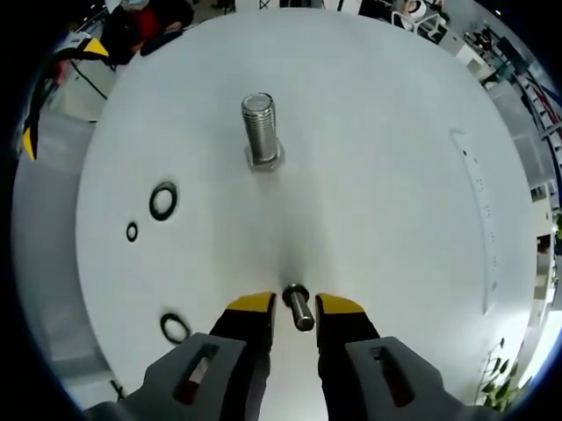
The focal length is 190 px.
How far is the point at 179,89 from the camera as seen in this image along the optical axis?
0.171m

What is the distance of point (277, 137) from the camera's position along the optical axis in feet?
0.520

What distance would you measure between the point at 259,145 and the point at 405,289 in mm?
175

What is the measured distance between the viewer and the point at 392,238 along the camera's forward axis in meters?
0.146

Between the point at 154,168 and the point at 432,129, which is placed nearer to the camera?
the point at 154,168

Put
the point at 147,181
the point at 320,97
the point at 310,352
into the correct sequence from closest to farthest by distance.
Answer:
the point at 310,352, the point at 147,181, the point at 320,97

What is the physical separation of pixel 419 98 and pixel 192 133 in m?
0.307

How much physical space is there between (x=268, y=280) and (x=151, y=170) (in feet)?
0.517

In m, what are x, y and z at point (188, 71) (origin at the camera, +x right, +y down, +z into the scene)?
(-0.144, -0.206, 0.179)

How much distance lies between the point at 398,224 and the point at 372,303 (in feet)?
0.245

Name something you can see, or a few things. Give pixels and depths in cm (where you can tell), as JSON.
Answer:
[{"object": "small bolt", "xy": [299, 310]}, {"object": "small washer", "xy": [133, 231], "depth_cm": 13.8}, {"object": "large bolt", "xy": [261, 132], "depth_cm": 10.6}]

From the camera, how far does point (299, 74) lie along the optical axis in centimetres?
17.7

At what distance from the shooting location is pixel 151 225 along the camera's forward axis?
14.0cm

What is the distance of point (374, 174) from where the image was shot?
0.511ft

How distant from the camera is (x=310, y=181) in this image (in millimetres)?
152

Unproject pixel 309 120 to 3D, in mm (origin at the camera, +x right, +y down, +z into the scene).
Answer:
(21, -91, 163)

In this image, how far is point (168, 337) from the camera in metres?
0.121
